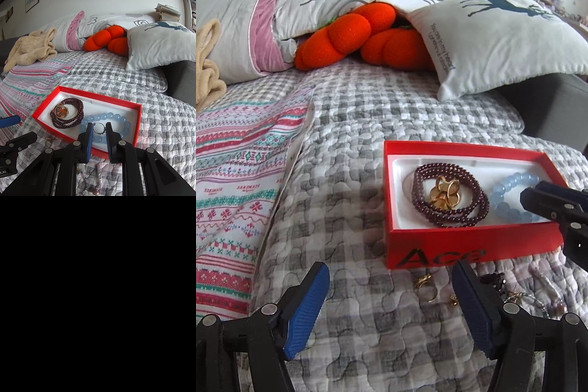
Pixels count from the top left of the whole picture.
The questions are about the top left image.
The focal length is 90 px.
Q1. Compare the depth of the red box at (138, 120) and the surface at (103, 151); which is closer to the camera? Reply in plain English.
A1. In the comparison between the red box at (138, 120) and the surface at (103, 151), the closer to the camera is the surface at (103, 151).

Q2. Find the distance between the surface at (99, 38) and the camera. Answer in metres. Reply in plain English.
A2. The surface at (99, 38) appears at a camera distance of 0.524 metres.

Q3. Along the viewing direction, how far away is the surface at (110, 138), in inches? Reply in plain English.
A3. Seen from the camera, the surface at (110, 138) lies at a depth of 3.3 inches.

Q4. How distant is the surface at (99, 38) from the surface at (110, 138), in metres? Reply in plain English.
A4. distance from the surface at (110, 138) to the surface at (99, 38) is roughly 0.619 metres

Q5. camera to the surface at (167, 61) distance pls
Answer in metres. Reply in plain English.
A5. In camera coordinates, the surface at (167, 61) has a depth of 0.242 metres.

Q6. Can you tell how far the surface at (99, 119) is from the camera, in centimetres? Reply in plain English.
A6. From the lens, the surface at (99, 119) is about 15.1 centimetres away.

